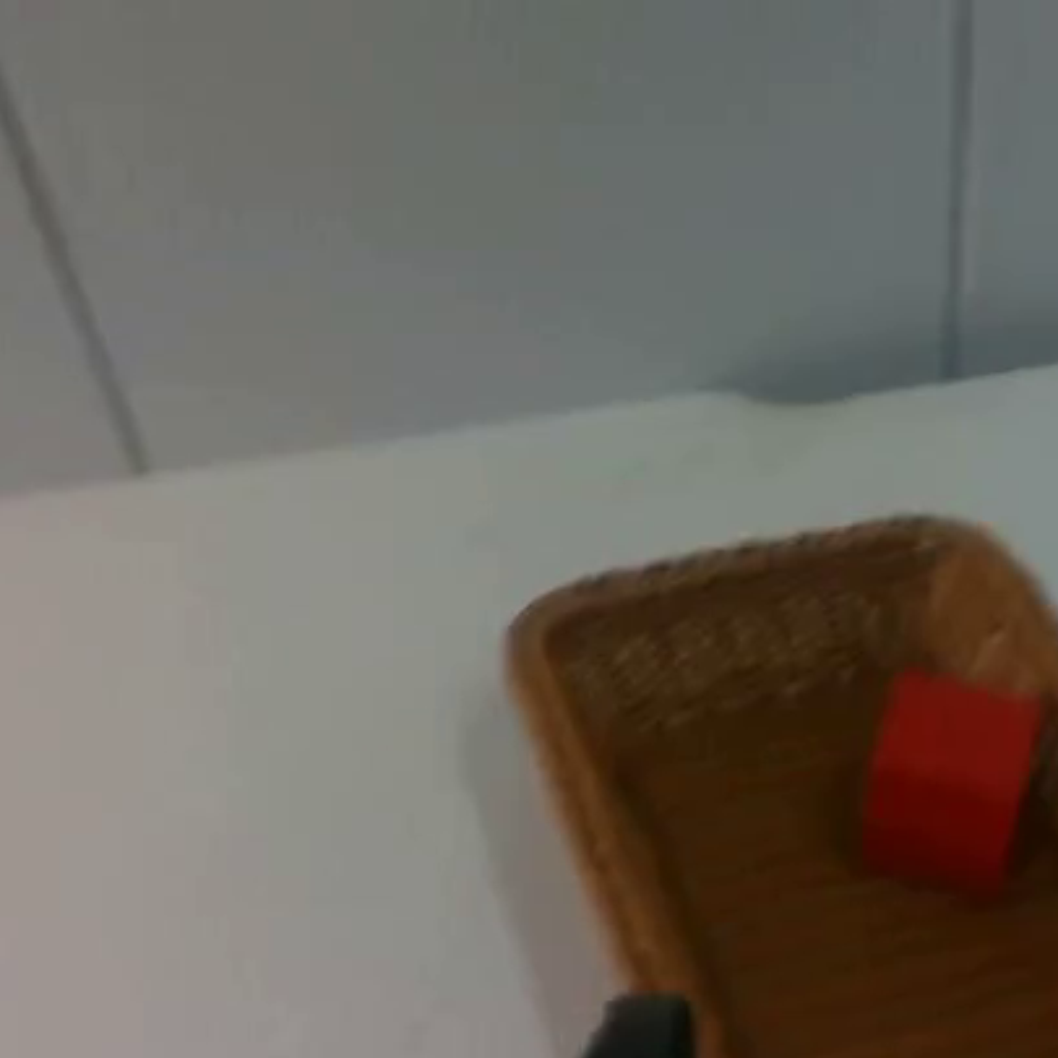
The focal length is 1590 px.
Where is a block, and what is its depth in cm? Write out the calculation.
Position in the image: (955, 743)
Edge pixels: (923, 881), (969, 685)
Apparent size = √((969 − 923)² + (881 − 685)²) = 201 px
Real size ≈ 6.9 cm
Distance from the camera = focal length × real size ÷ apparent size = 1590 × 6.9 ÷ 201 = 54.6 cm
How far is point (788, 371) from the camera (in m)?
0.827
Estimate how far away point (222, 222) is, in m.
0.693
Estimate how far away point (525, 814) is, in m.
0.590
